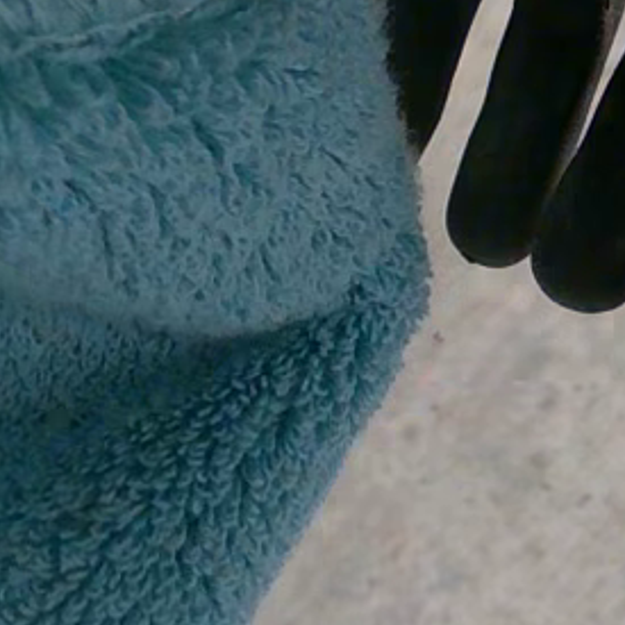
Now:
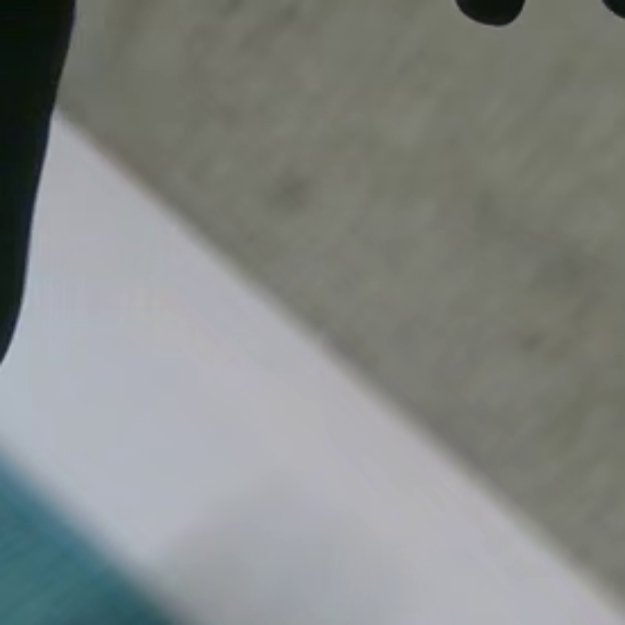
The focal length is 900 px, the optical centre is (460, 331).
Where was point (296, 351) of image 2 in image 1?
out of view
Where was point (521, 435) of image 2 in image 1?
out of view
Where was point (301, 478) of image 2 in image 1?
out of view
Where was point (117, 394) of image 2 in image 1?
out of view
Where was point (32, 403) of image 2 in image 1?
out of view
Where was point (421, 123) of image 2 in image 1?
out of view
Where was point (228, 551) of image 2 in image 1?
out of view
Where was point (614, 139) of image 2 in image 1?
out of view
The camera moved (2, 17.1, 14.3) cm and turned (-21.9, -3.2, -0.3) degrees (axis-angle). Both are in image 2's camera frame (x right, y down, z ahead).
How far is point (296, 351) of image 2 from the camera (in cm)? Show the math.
Match in image 1: out of view, so can't triangulate
Estimated depth ≈ 62.8 cm
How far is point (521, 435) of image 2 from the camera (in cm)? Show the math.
Match in image 1: out of view, so can't triangulate
Estimated depth ≈ 64.7 cm
